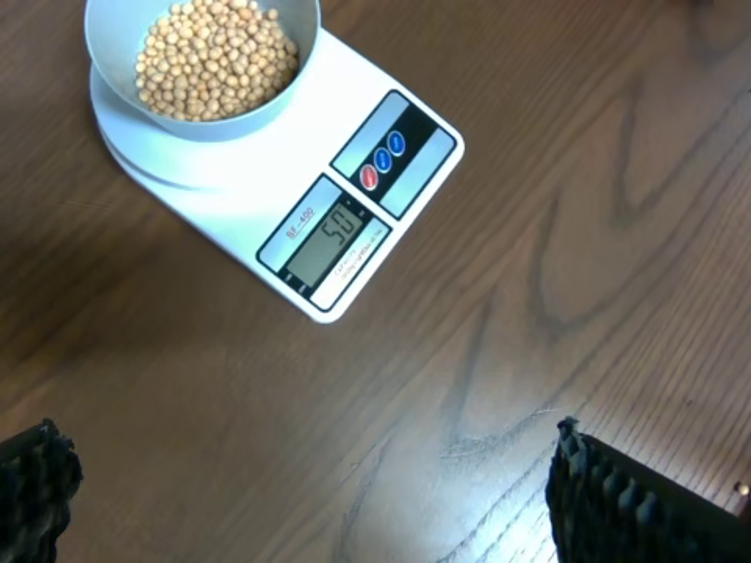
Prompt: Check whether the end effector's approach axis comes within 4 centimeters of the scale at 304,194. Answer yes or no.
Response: Yes.

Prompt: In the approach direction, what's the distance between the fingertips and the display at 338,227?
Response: 22.1 centimeters.

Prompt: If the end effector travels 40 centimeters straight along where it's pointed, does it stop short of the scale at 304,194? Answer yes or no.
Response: No.

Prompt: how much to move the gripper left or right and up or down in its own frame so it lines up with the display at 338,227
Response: Right: 1.3 centimeters; down: 3.4 centimeters.

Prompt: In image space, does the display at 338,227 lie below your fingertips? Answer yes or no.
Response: No.

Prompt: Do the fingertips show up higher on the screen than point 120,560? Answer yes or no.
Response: Yes.

